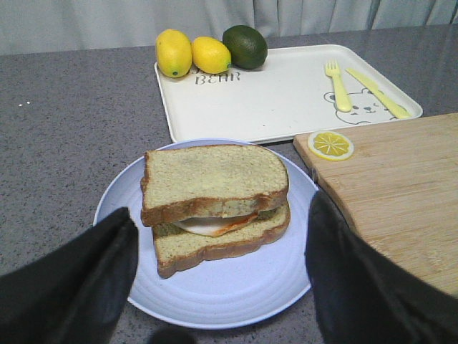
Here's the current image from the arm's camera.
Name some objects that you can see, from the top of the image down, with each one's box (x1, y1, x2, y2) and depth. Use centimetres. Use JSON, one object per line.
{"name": "yellow lemon", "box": [155, 29, 192, 78], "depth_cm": 56.1}
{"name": "yellow lemon", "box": [192, 37, 231, 74], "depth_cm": 57.6}
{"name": "white tray", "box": [155, 44, 422, 143], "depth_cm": 56.7}
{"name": "yellow fork", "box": [325, 60, 352, 112], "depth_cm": 54.3}
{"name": "yellow knife", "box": [346, 68, 411, 119], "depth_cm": 53.1}
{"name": "wooden cutting board", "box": [293, 113, 458, 297], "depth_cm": 39.1}
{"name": "lemon slice", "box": [308, 130, 354, 161], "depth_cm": 44.1}
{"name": "sandwich", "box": [141, 144, 291, 278], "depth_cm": 30.1}

